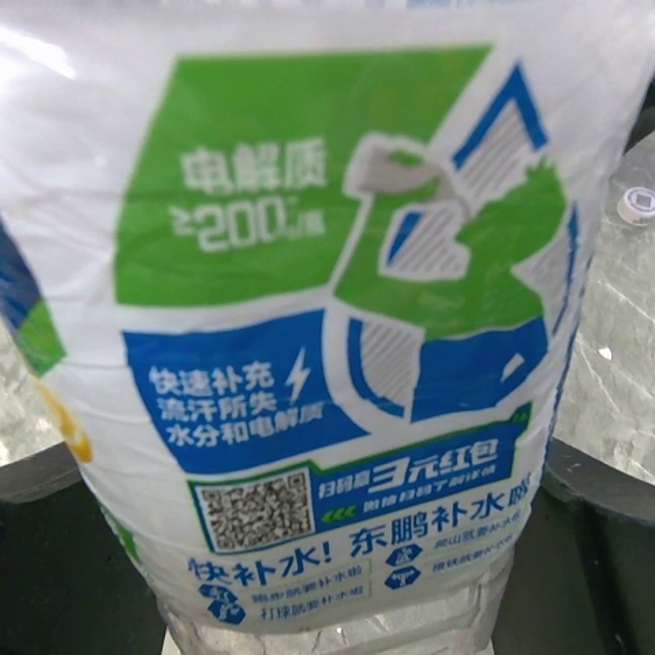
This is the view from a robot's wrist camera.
Ignore everything else; how wide is the white cap (centimeters)? Tell me briefly.
About 3.3 centimeters, judging by the image.
Find the distance between the white cap and the camera. I need it in centimeters. Tell me briefly.
Roughly 41.2 centimeters.
